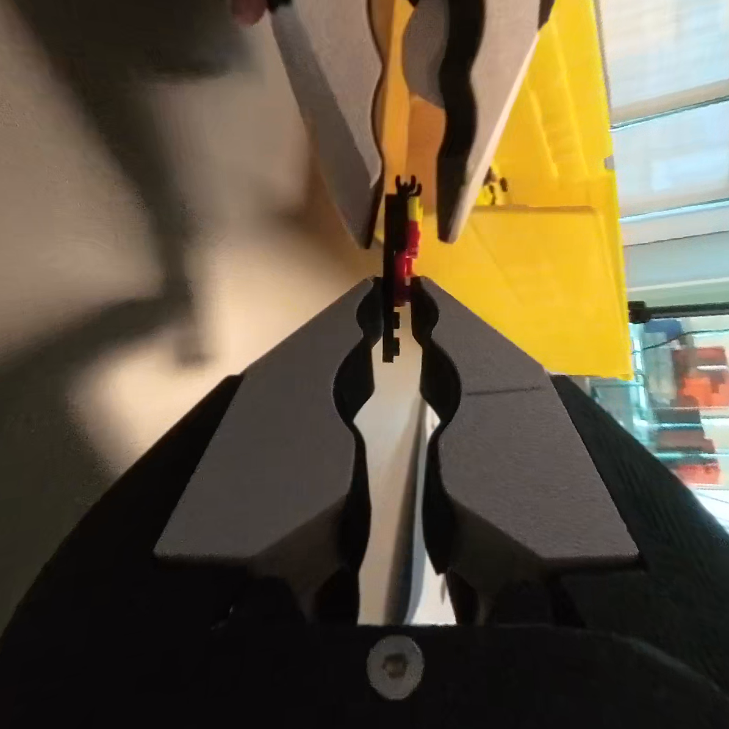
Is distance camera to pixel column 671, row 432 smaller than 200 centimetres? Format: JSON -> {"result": false}
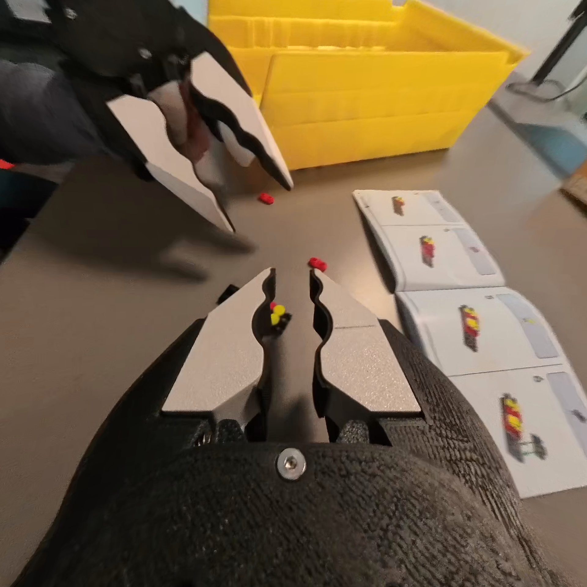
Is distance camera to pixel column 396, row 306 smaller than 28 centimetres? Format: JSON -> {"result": true}
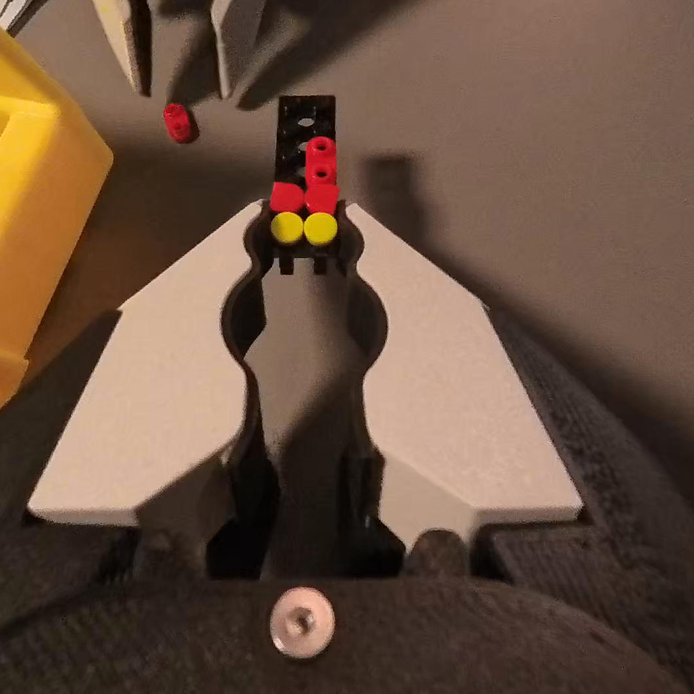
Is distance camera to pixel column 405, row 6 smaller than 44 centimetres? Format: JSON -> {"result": true}
